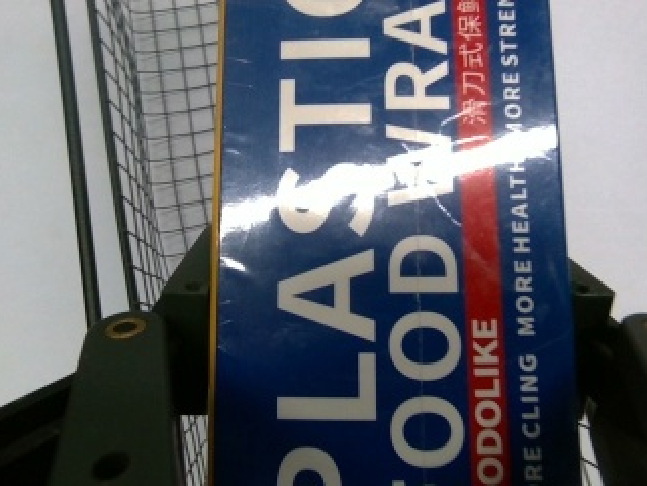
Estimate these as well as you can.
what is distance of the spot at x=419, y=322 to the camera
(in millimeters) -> 71 mm
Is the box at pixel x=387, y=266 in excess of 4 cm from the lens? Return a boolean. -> true
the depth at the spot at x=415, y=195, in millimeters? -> 75 mm
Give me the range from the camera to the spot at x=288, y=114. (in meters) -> 0.078 m
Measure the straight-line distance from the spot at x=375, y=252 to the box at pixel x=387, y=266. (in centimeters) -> 0.3 cm
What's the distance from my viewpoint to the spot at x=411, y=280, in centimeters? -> 7.3 cm
